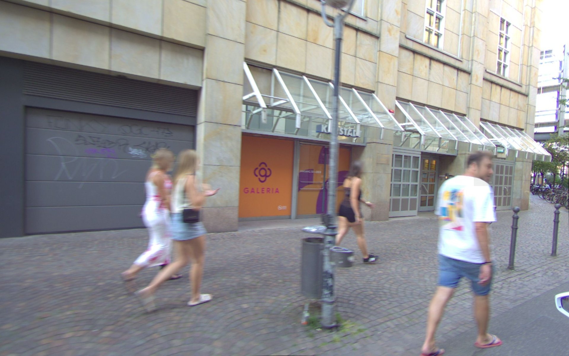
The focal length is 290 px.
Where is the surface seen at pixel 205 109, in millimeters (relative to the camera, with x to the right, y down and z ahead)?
(-1750, -1459, 6271)

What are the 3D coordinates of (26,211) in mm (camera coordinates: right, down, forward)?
(-4856, 566, 5452)

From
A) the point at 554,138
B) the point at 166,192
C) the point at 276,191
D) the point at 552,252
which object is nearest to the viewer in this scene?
the point at 166,192

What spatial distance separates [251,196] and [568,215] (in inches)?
562

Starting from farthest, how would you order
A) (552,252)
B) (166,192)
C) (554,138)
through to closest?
(554,138) > (552,252) > (166,192)

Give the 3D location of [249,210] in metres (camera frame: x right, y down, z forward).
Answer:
(-1.02, 0.80, 8.11)

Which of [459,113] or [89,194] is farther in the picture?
[459,113]

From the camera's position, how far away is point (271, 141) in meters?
8.30

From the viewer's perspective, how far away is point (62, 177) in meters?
5.71

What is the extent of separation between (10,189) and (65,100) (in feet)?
5.97

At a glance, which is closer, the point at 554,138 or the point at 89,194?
the point at 89,194

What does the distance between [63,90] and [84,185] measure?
177 cm

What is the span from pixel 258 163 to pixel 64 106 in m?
4.41

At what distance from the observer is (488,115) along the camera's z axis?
1272 cm

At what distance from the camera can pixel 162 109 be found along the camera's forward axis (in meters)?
6.42

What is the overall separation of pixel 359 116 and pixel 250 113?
123 inches

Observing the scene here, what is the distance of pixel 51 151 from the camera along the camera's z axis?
5.57 meters

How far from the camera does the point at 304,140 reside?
8.77m

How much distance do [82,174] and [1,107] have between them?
5.31ft

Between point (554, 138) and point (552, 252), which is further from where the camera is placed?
point (554, 138)

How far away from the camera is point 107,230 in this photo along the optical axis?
19.7 ft

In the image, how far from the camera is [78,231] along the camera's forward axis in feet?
19.1

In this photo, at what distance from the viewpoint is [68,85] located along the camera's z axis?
5.56 metres
